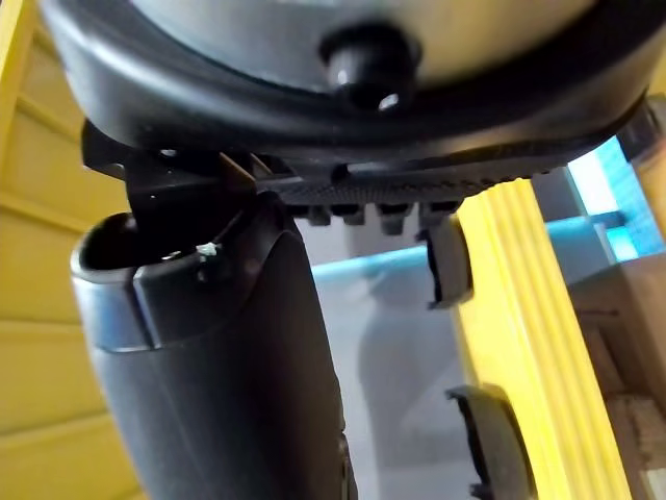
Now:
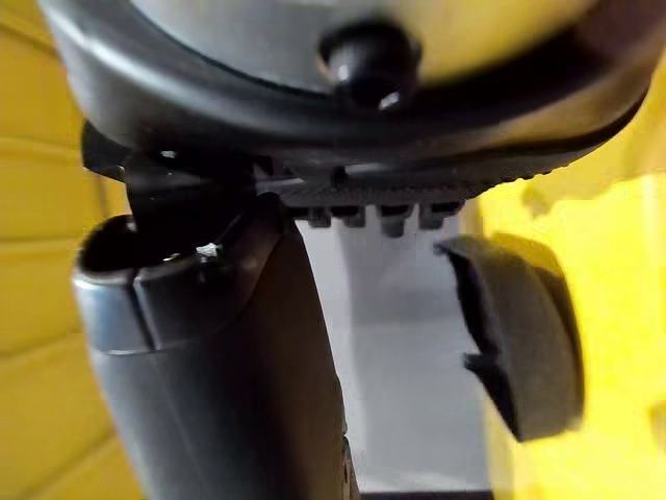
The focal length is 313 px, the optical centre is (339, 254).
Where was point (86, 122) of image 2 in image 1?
on the gripper
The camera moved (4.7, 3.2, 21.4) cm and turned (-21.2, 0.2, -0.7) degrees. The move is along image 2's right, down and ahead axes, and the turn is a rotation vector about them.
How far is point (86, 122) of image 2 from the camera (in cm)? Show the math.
In image 1: it moves with the camera, so can't triangulate
Estimated depth ~ 7.7 cm
